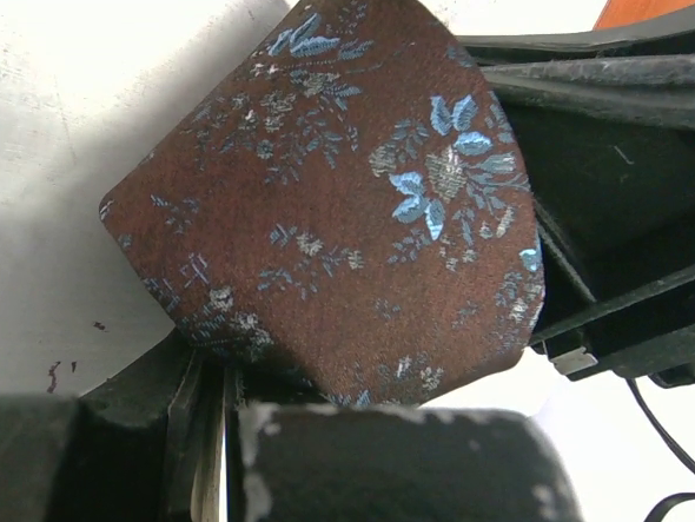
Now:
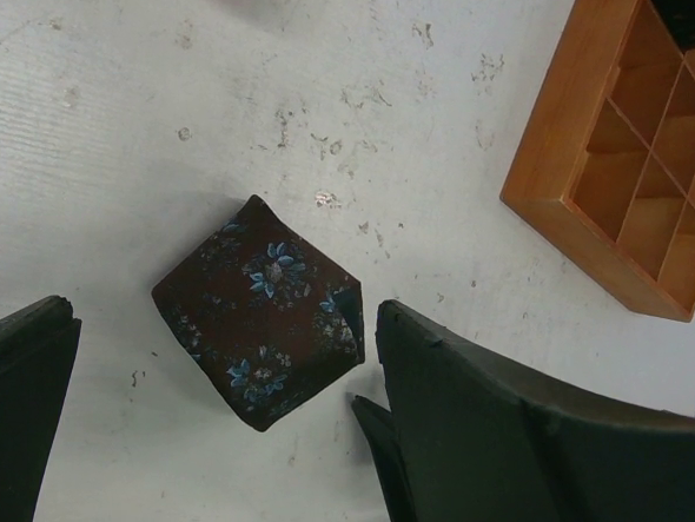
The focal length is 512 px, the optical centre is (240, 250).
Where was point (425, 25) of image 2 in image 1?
out of view
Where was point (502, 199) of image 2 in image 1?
hidden
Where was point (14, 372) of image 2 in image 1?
on the gripper
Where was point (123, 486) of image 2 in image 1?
out of view
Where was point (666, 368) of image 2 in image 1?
hidden
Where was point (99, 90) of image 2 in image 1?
out of view
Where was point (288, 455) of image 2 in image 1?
hidden
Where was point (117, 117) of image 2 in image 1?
out of view
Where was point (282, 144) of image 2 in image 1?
out of view
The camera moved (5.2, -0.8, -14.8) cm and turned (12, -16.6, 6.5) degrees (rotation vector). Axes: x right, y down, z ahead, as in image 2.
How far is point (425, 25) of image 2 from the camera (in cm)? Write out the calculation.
In image 1: out of view, so can't triangulate
Depth ≈ 33.6 cm
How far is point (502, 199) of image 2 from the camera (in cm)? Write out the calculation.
In image 1: hidden, so can't triangulate
Depth ≈ 39.4 cm
